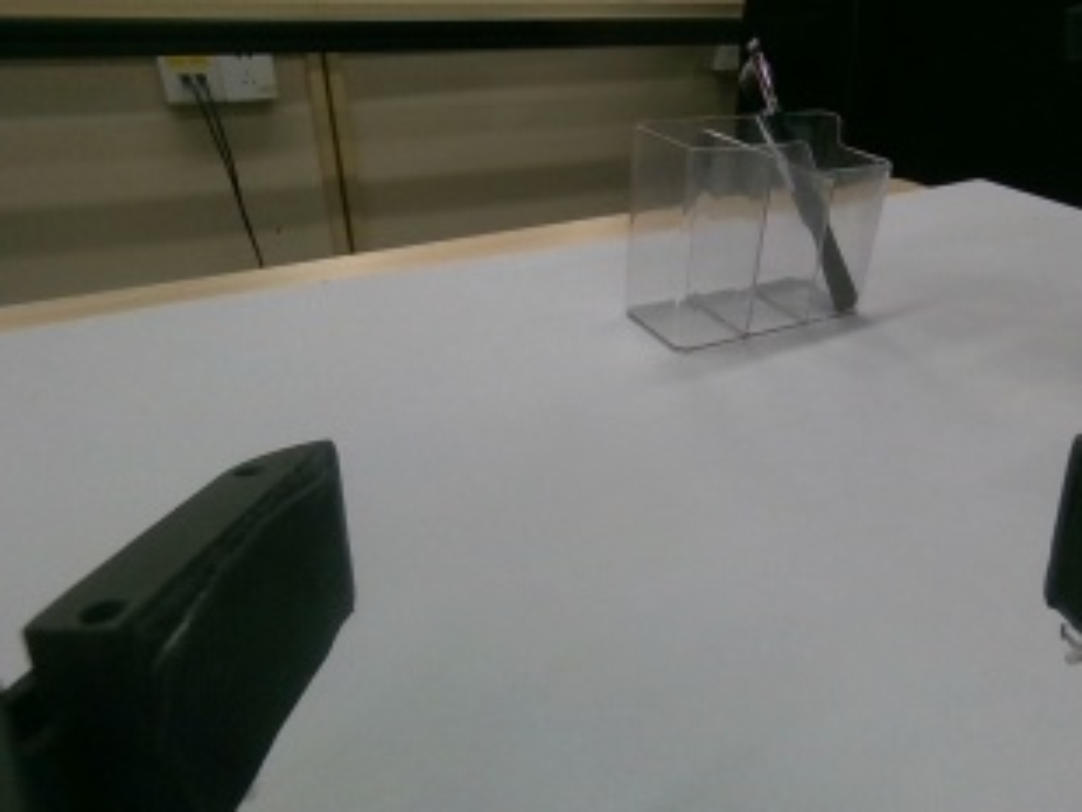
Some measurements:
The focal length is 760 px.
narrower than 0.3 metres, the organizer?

Yes

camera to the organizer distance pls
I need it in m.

0.356

